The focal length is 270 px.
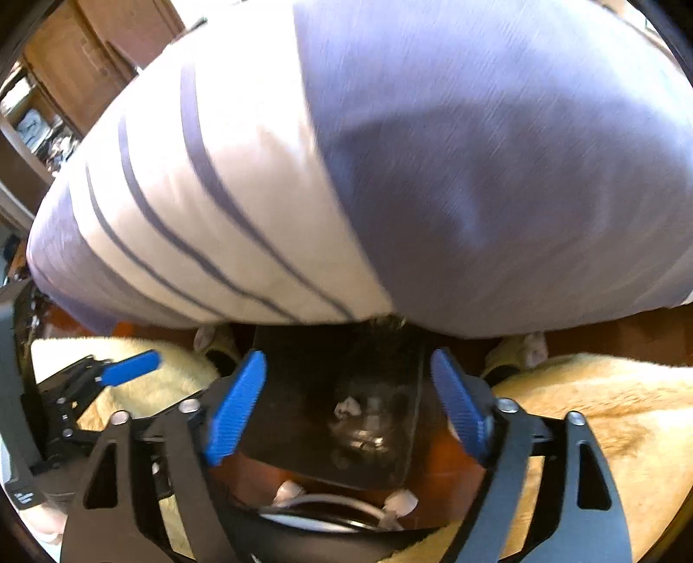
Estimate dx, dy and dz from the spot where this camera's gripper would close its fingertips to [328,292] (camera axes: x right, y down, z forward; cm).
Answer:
(-1.3, -3.2, 4.9)

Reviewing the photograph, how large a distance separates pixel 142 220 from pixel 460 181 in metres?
0.152

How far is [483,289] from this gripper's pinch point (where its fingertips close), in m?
0.084

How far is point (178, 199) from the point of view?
0.325 ft

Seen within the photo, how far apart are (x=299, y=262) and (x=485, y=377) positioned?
373 millimetres

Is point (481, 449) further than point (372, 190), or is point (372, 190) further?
point (372, 190)

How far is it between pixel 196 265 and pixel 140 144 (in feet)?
0.275

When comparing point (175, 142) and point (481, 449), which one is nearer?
point (481, 449)

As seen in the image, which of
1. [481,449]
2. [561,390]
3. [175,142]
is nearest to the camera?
[481,449]

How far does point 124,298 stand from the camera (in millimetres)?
207

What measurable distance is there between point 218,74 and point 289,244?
82 mm

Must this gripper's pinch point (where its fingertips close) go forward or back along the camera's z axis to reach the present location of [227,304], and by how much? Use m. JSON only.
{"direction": "forward", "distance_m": 0.074}

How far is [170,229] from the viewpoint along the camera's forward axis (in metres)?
0.116

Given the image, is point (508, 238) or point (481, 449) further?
point (508, 238)

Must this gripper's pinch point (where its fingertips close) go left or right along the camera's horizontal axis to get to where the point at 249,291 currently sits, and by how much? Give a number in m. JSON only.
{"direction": "left", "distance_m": 0.069}

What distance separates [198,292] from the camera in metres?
0.183

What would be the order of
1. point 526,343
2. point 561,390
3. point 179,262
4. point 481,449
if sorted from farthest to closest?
point 526,343
point 561,390
point 179,262
point 481,449

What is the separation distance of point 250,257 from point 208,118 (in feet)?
0.253

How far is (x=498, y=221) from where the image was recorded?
0.087 m

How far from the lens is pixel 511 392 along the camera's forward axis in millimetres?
230

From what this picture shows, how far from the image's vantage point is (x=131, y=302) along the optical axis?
0.218m

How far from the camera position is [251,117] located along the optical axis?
72 mm

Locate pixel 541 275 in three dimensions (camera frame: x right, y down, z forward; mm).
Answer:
(103, -5, 113)

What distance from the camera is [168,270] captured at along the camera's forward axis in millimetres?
152

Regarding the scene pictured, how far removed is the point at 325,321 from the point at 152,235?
0.179 meters

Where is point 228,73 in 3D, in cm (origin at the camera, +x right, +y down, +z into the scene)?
(-4.2, -7.5, 6.6)

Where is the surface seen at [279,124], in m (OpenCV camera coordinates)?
(-0.021, -0.051, 0.072)
